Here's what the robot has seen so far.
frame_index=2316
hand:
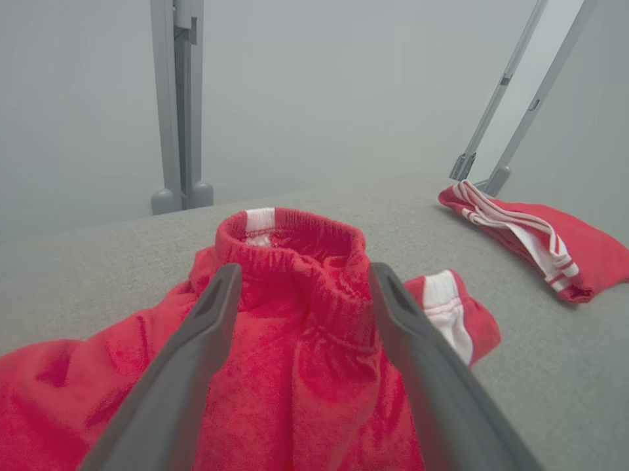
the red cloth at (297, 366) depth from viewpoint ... 115 millimeters
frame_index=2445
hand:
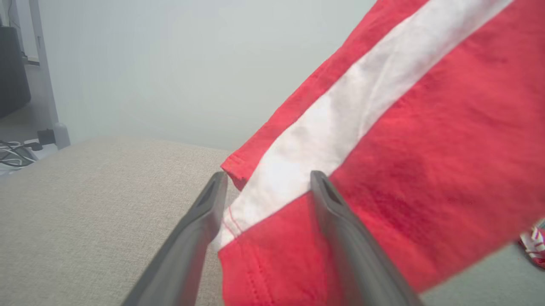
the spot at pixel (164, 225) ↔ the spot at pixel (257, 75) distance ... 530 millimeters
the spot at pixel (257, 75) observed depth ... 658 millimeters
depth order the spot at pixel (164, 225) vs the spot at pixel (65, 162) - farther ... The spot at pixel (65, 162)
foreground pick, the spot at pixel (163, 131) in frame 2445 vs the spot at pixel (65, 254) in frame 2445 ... The spot at pixel (65, 254) in frame 2445
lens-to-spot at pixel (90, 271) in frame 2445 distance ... 181 millimeters
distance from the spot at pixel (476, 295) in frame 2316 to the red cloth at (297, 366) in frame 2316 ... 202 millimeters
